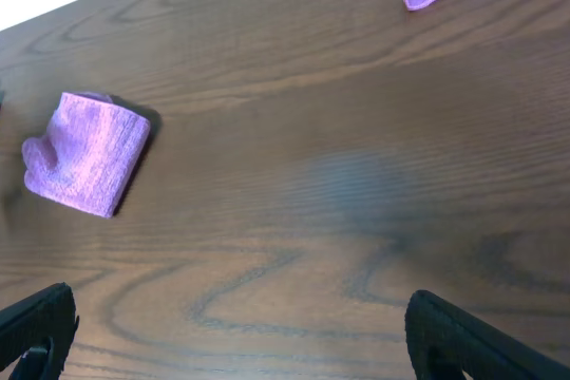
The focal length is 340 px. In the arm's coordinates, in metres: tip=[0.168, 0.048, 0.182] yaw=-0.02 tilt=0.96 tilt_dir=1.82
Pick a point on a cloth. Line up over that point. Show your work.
Cloth: pixel (79, 158)
Spot straight below the gripper: (330, 346)
Error right in the picture ≈ -0.264 m
Error up in the picture ≈ 0.204 m
Picture right, in the arm's axes = (cos(yaw), sin(yaw)) = (cos(-0.02), sin(-0.02)) = (1.000, -0.020)
Picture up, in the arm's axes = (-sin(yaw), cos(yaw)) = (0.020, 1.000)
Move = error right * picture right + error up * picture up = -0.264 * (1.000, -0.020) + 0.204 * (0.020, 1.000) = (-0.260, 0.209) m
Goal = tip + move = (0.168, 0.048) + (-0.260, 0.209) = (-0.092, 0.257) m
Distance to move = sqrt((-0.260)^2 + 0.209^2) = 0.334 m
Already lined up (within 0.02 m)? 0.334 >= 0.02, so no
